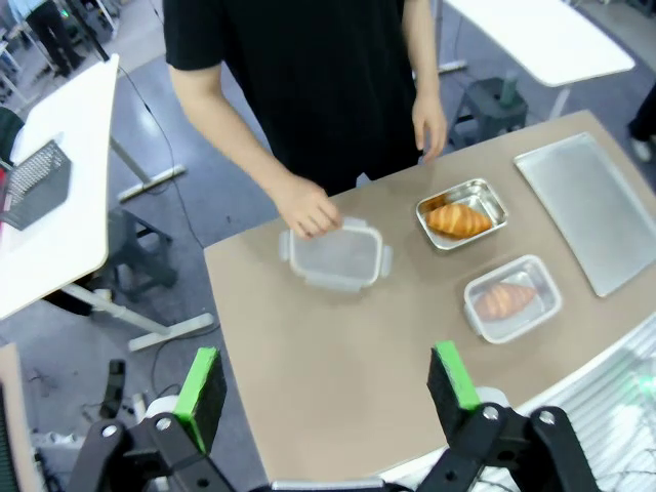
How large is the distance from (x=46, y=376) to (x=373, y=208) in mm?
2212

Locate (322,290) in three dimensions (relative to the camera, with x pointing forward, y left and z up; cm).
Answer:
(78.4, 1.1, -8.3)

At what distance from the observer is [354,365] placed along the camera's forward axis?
710mm

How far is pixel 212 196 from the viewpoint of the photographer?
6.667 ft

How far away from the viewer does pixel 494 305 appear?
68.8 centimetres

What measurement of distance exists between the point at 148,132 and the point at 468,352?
2.548 metres

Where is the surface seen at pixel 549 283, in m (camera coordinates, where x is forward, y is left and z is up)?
(0.659, -0.450, -0.065)

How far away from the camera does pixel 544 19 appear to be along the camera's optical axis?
3.664 feet

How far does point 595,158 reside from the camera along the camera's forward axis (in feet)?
2.710

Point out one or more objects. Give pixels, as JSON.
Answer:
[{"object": "clear plastic lid", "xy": [335, 253]}]

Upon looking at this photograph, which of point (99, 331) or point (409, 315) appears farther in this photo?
point (99, 331)

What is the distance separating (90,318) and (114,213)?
0.733m

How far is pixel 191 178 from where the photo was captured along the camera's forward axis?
211.4 cm

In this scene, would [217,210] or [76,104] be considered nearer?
[76,104]

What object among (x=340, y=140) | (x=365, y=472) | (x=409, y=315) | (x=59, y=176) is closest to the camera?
(x=365, y=472)

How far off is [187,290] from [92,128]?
941mm

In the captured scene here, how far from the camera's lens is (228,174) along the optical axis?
2.081 metres

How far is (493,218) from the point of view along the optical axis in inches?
30.89
